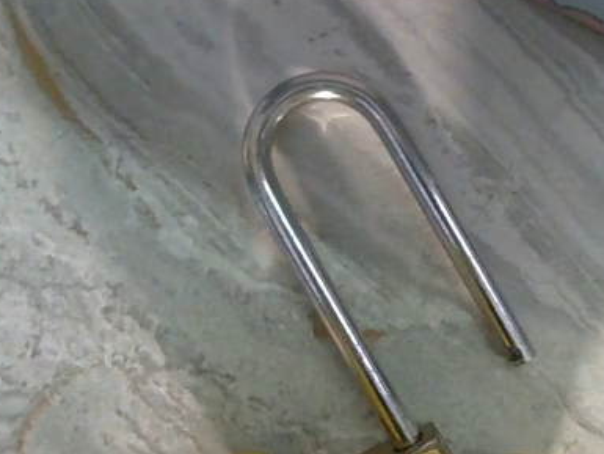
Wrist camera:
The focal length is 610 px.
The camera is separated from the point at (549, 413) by 9.0 centimetres.
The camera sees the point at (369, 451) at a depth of 9.3 centimetres.
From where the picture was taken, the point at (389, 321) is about 9.3 centimetres away.
